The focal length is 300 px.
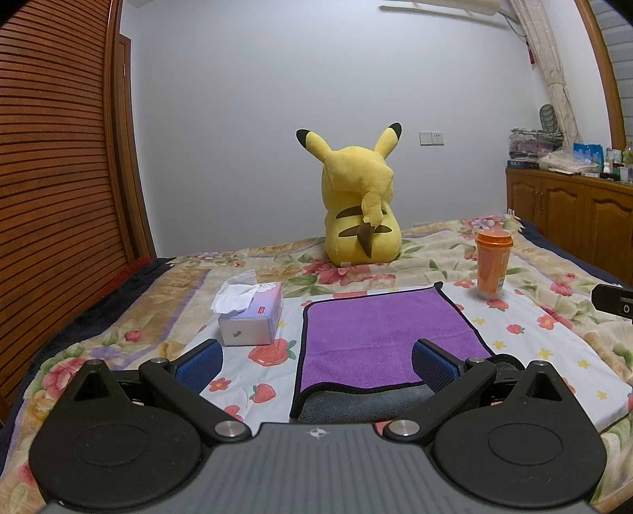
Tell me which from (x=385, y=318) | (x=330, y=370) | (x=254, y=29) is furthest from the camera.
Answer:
(x=254, y=29)

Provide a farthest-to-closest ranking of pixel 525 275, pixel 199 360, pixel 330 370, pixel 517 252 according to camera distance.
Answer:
pixel 517 252 → pixel 525 275 → pixel 330 370 → pixel 199 360

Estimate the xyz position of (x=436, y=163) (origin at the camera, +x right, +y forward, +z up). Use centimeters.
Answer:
(76.9, 173.6, 72.8)

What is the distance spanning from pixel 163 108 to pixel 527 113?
2.603 meters

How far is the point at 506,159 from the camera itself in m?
1.690

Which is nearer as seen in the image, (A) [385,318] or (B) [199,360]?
(B) [199,360]

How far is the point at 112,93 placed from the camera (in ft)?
2.239

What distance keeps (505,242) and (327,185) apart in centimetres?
54.6

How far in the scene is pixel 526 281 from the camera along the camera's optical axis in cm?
61.0

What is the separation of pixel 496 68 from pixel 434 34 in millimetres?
519

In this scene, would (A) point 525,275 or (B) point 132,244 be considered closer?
(A) point 525,275

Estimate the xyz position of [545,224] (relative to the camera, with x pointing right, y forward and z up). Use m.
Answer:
(1.381, 1.398, 0.305)

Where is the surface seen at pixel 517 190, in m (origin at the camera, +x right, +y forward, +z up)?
(1.359, 1.637, 0.574)

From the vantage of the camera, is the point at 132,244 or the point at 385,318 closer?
the point at 385,318

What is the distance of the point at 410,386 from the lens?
1.122 feet

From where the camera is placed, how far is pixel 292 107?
1606 mm

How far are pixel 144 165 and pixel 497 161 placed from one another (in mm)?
2478

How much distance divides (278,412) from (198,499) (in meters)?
0.329

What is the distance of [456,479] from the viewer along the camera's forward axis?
0.133ft

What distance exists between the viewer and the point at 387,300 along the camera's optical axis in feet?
1.948

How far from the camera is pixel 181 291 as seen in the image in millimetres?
752

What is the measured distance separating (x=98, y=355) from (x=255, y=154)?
1.564 metres

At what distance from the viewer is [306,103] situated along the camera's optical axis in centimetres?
160.0
